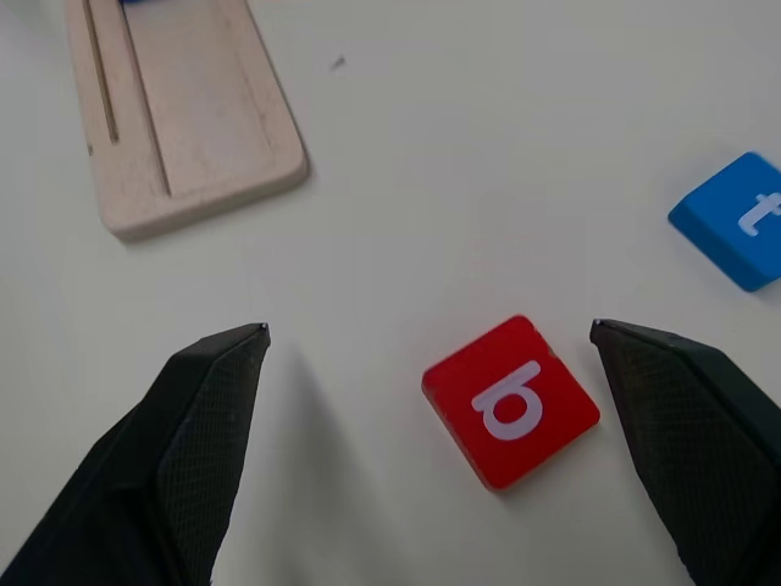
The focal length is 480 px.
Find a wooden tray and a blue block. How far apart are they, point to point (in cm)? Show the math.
Wooden tray: pixel (190, 133), depth ≈ 13.6 cm
Blue block: pixel (730, 216), depth ≈ 12.5 cm
Offset across the image ≈ 14.8 cm
Depth offset = 13.6 − 12.5 = 1.1 cm
Distance = √(offset across the image² + depth offset²) = √(14.8² + 1.1²) = 14.8 cm
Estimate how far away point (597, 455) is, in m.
0.106
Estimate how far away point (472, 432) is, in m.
0.105
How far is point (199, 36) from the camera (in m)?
0.149
